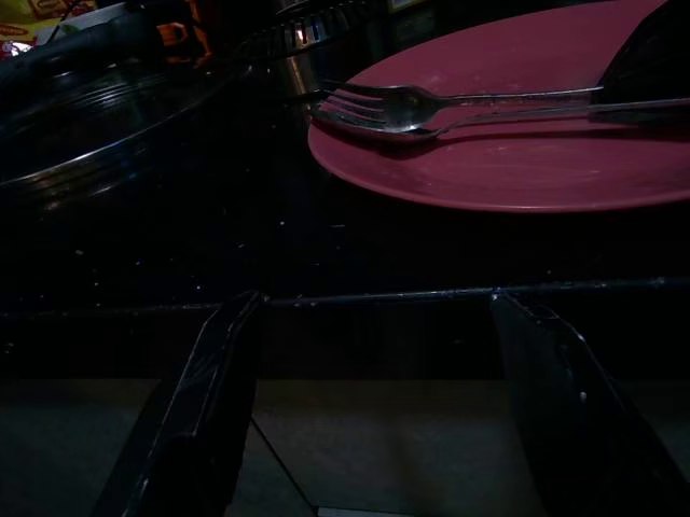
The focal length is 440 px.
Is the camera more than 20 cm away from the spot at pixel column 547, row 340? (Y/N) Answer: N
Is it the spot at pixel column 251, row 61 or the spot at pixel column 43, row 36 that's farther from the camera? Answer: the spot at pixel column 43, row 36
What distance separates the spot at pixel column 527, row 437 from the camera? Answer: 8.5 cm
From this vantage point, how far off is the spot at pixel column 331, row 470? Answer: 26.4 cm
